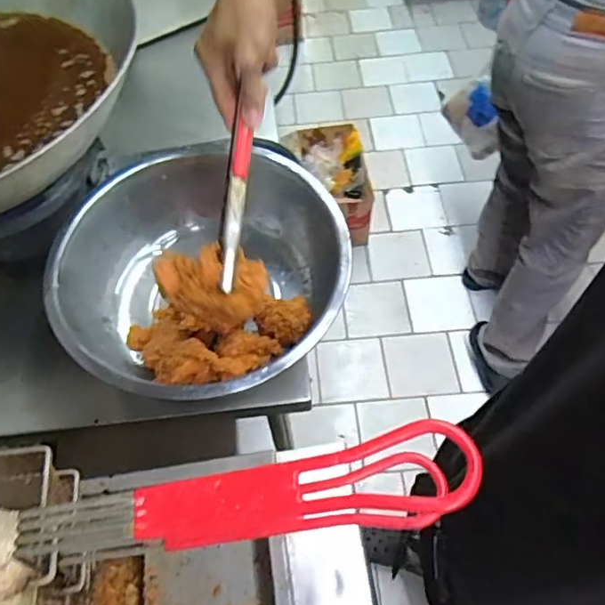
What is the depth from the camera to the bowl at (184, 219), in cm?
74.3
